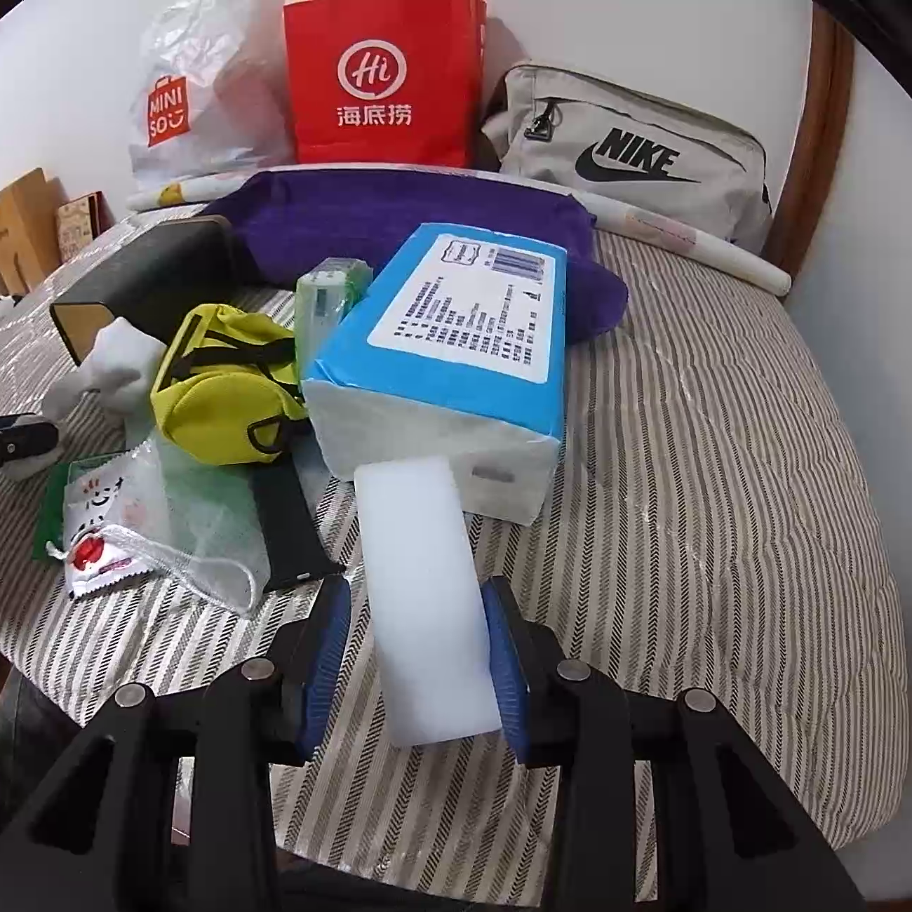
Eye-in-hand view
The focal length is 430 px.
The span of the white sponge block from edge to edge is 29 millimeters.
The scene depth at the Nike bag is 327 millimeters.
Between the yellow pouch and the white sponge block, the nearer to the camera turns out to be the white sponge block.
A string stretched from the blue tissue pack at (456,344) to the purple towel at (393,217) would measure 290 millimeters.
